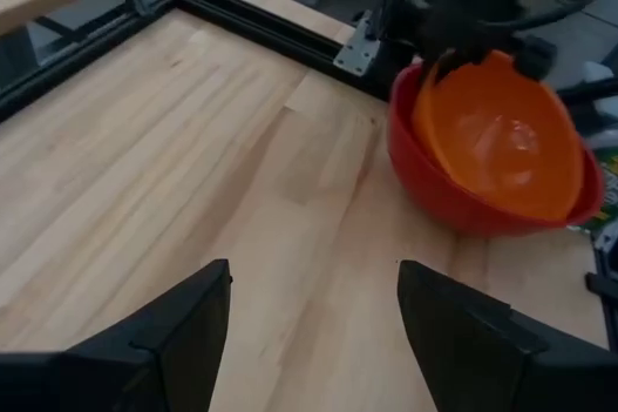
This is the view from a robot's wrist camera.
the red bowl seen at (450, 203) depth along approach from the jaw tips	11.4in
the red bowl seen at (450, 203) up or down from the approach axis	down
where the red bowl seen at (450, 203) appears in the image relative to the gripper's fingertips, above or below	above
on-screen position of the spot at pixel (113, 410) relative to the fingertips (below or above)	below
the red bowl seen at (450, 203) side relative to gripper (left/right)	right
